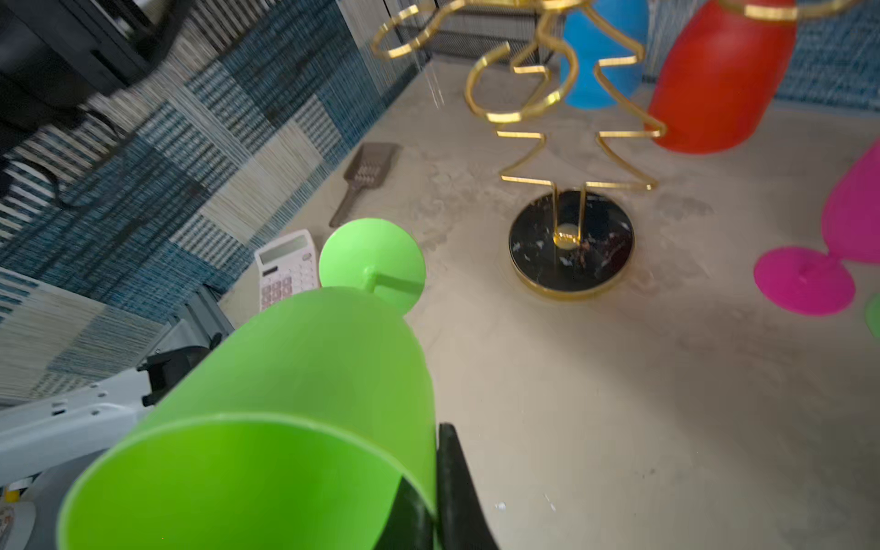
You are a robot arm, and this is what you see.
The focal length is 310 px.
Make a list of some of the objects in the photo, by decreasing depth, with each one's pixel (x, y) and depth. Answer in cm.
- brown spatula: [369, 167], 63.1 cm
- white calculator: [287, 265], 55.4 cm

